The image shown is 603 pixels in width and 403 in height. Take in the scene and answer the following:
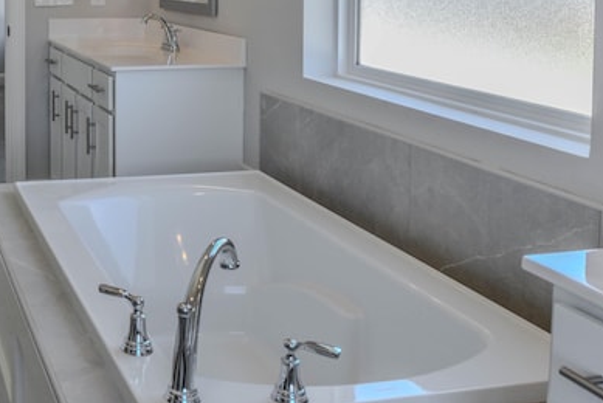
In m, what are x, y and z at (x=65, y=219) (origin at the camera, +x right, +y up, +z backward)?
(-0.66, -0.05, -3.20)

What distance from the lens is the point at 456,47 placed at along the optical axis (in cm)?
307

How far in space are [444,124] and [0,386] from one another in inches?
55.7

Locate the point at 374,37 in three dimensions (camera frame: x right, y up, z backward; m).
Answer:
(0.23, 0.51, -3.57)

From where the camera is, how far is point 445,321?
2.47 meters

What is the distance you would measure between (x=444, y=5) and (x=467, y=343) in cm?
111

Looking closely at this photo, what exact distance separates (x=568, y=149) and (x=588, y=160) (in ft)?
0.30

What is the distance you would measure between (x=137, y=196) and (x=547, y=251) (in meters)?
1.54

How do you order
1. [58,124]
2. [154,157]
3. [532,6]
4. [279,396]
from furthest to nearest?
[58,124]
[154,157]
[532,6]
[279,396]

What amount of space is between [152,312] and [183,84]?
3.78 ft

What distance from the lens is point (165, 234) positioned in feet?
11.7

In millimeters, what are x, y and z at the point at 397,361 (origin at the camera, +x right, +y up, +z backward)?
(224, -374, -2683)

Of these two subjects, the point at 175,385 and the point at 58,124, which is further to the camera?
the point at 58,124

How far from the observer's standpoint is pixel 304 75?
377 centimetres

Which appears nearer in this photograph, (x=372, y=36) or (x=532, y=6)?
(x=532, y=6)

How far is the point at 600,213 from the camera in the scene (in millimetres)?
2257

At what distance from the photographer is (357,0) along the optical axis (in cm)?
365

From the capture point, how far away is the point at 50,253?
2869mm

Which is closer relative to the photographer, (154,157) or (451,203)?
(451,203)

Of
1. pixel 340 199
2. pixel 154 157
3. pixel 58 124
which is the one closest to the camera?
pixel 340 199

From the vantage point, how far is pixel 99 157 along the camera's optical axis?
441 cm

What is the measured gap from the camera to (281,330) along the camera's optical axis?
327 centimetres

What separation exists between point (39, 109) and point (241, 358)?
2.70 m
